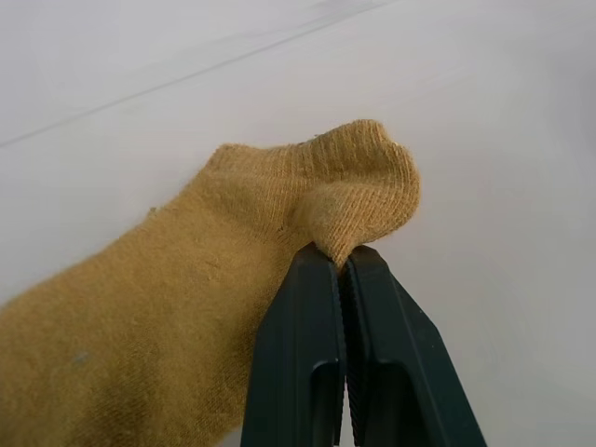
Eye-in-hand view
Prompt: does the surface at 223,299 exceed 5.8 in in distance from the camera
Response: No

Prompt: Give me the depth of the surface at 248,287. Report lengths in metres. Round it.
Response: Close to 0.10 m.

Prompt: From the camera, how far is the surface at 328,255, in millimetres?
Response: It's 79 mm away.

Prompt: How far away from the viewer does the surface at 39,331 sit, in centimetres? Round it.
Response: Depth: 9 cm.

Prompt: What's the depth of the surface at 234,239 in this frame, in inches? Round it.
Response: It's 4 in away.

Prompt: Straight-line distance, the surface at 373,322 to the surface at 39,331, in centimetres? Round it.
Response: They're about 8 cm apart.

